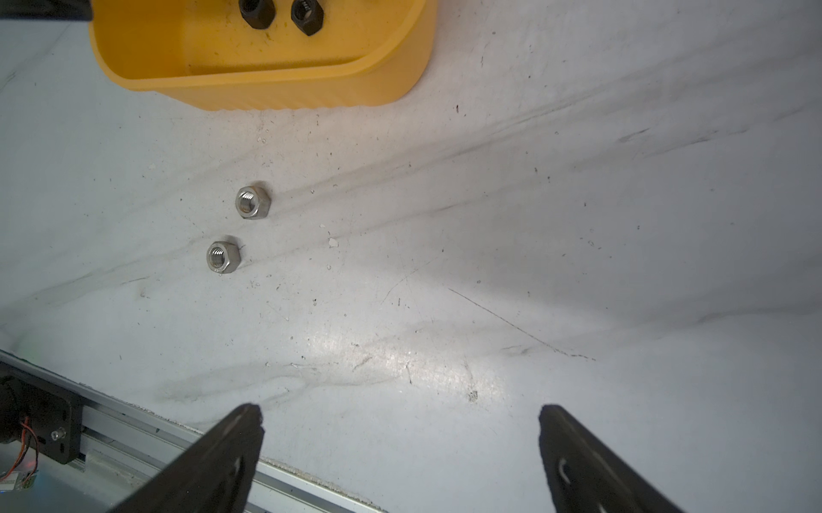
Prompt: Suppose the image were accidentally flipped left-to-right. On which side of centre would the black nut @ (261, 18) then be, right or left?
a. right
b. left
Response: a

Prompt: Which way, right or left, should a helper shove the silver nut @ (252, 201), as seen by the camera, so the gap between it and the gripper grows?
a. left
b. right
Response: a

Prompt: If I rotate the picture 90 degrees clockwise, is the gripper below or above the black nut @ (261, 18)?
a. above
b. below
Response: b

